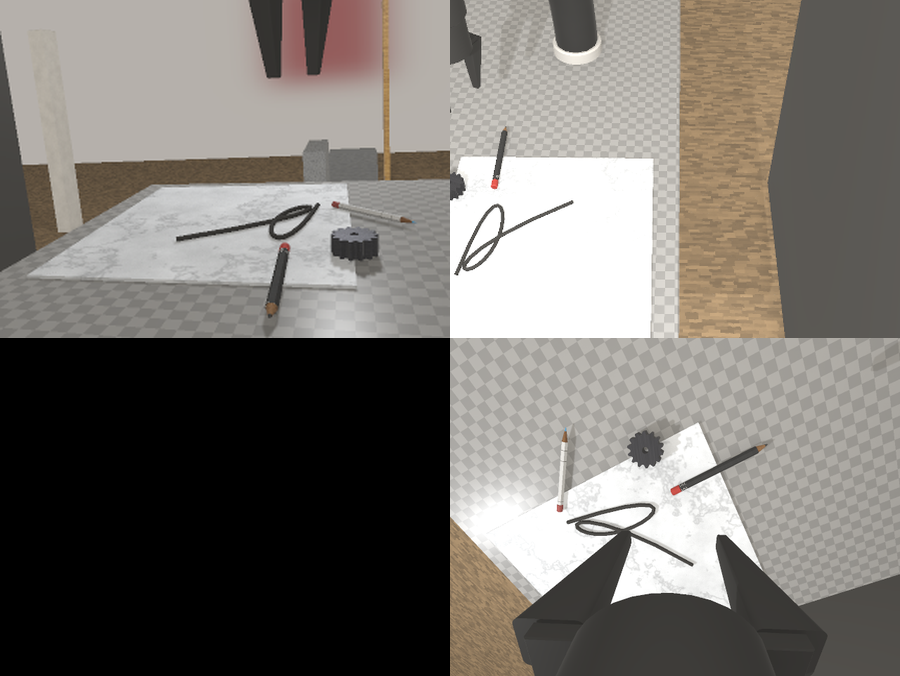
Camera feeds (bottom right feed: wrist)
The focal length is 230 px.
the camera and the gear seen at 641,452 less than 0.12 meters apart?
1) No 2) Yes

1

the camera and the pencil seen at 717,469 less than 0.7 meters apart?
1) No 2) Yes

2

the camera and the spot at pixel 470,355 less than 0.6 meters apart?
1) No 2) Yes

2

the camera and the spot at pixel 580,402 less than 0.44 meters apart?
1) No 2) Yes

2

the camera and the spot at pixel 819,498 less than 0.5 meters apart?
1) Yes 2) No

1

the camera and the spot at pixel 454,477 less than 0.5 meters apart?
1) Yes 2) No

1

